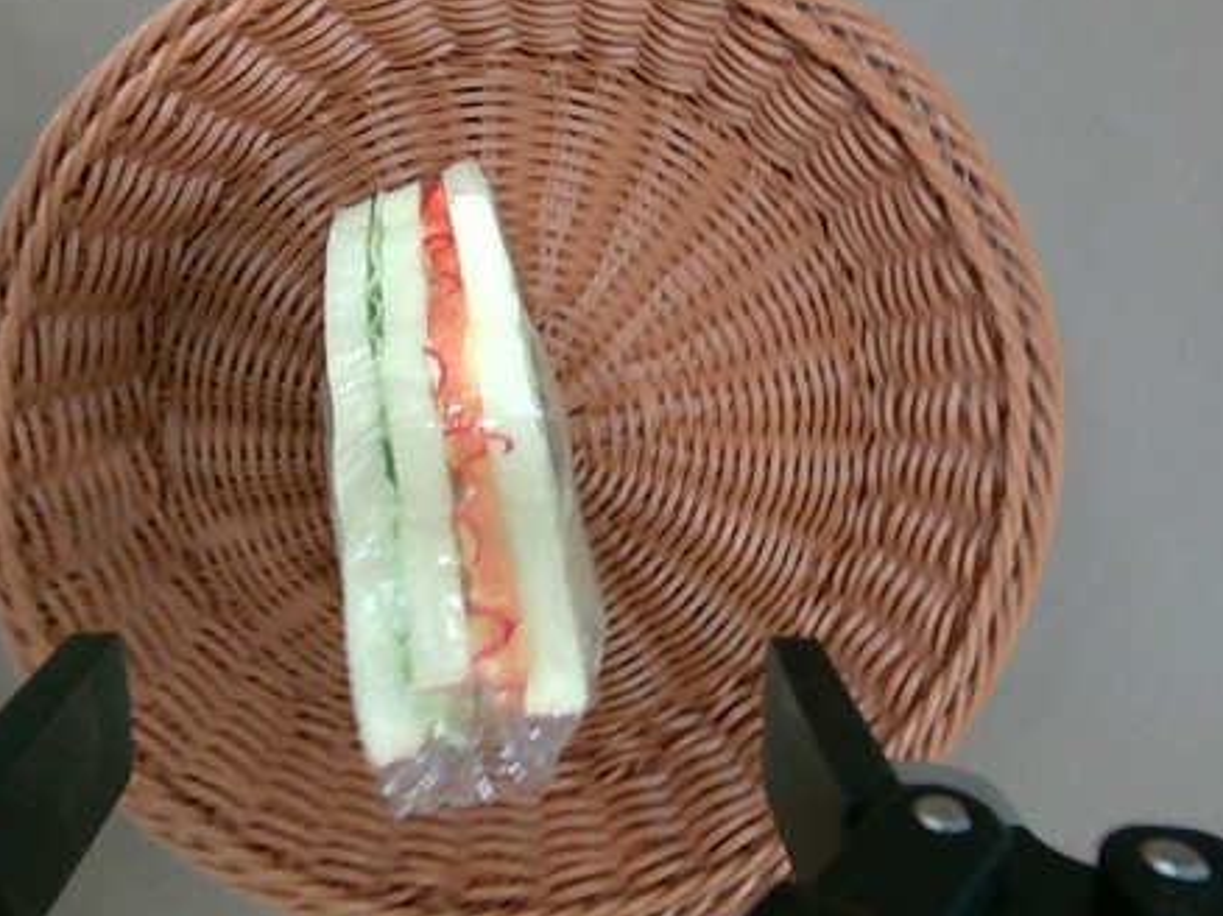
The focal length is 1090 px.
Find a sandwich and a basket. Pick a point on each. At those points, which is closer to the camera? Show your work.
Sandwich: pixel (445, 462), depth ≈ 24.4 cm
Basket: pixel (808, 322), depth ≈ 32.3 cm
Depths: 24.4 < 32.3
Closer to the camera: sandwich
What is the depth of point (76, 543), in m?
0.305
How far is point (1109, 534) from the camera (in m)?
0.352
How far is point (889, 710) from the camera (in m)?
0.303
